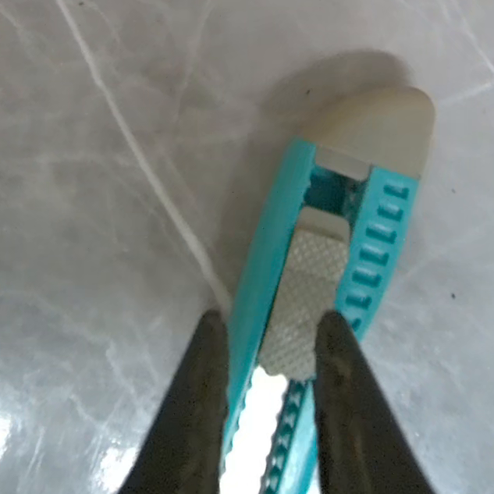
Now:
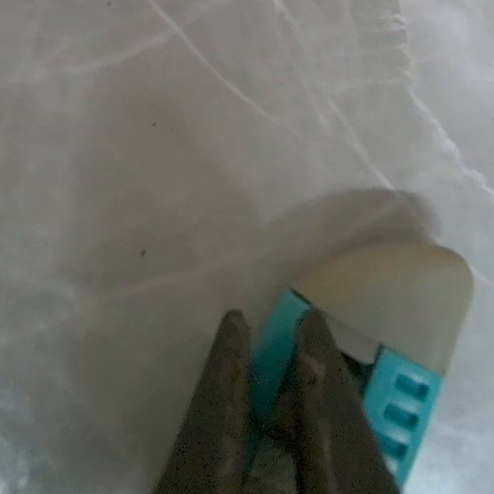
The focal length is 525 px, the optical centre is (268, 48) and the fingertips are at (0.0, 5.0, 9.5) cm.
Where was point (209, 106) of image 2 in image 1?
out of view
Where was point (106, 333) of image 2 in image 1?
[277, 146]
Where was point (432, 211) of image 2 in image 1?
out of view
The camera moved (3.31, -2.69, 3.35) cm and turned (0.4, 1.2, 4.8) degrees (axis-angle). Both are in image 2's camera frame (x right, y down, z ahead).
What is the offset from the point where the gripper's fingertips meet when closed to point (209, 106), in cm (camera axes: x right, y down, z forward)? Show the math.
Same point in image 1: out of view, so can't triangulate
Depth: about 10.9 cm
Right of the camera = (x - centre x) * depth / focal length = (209 - 268) * 10.9 / 525 = -1.2 cm
Down from the camera = (y - centre y) * depth / focal length = (106 - 48) * 10.9 / 525 = 1.2 cm
From the fingertips = (right, down, depth) - fingertips = (-1.2, 1.2, 10.9) - (0.0, 5.0, 9.5) = (-1.2, -3.8, 1.4) cm
Between the fingers? no
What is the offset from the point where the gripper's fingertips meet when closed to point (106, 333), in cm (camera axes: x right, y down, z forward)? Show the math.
Same point in image 1: (277, 146)
Lens distortion: small
With the camera's turn undone = (277, 146) rotated by (-0.4, -1.2, -4.8) degrees = (274, 149)
Disparity in y = 149 - 333 = -184 px
Pixels from centre = 149 - 48 = 101 px
Depth = (focal length * move down - pixels from centre * move ahead) / disparity = (525 * (-2.69) - 101 * 3.35) / (-184) = (-1412.25 - 338.35) / (-184) = -1750.6 / (-184) = 9.5 cm
Right of the camera: about -2.9 cm
Down from the camera: about 4.8 cm
From the fingertips = (right, down, depth) - fingertips = (-2.9, 4.8, 9.5) - (0.0, 5.0, 9.5) = (-2.9, -0.2, 0.0) cm
Between the fingers? maybe
